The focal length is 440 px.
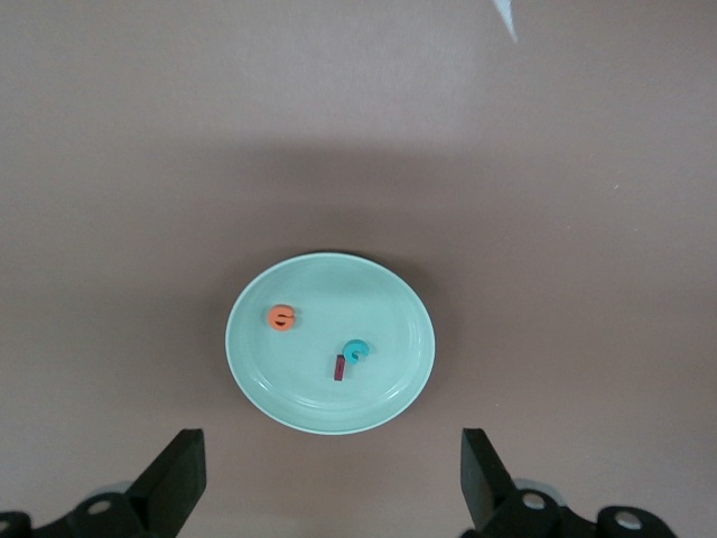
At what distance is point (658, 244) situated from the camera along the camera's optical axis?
1.318ft

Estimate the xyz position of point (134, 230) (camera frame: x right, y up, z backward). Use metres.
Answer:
(-0.206, 0.040, -0.392)

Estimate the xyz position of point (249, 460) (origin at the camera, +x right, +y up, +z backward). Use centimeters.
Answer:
(-12.8, -21.1, -48.9)

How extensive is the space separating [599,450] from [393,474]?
0.775 feet

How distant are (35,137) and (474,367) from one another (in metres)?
0.453

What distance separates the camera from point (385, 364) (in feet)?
1.432

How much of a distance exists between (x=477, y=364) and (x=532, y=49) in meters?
0.291

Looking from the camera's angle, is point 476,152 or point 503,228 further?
point 503,228

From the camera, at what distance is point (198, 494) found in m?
0.142

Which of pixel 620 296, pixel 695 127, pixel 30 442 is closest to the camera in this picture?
pixel 695 127

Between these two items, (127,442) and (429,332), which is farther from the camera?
(127,442)

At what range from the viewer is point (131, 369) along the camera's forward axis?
17.50 inches

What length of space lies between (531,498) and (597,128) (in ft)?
1.154

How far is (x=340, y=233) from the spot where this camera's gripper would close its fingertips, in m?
0.252

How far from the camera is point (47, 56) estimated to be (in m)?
0.341

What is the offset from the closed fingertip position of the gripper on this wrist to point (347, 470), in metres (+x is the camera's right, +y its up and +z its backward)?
(-0.006, -0.163, -0.332)

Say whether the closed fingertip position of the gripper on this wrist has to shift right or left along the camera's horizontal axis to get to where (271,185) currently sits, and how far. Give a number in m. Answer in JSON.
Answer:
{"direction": "left", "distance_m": 0.069}

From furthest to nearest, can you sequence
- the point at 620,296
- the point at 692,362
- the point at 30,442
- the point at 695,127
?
1. the point at 30,442
2. the point at 692,362
3. the point at 620,296
4. the point at 695,127

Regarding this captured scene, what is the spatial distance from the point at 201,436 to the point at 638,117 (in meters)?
0.403

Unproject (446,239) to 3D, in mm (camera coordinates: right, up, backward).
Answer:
(77, 32, -398)

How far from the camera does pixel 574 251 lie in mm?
403

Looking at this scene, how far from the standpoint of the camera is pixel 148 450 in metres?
0.483

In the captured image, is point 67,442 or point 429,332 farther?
point 67,442

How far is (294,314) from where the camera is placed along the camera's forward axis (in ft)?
1.367

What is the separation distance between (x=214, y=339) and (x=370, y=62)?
11.56 inches

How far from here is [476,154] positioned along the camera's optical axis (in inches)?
14.61

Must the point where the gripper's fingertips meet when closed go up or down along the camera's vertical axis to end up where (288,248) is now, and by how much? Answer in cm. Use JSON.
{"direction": "up", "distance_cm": 8.6}
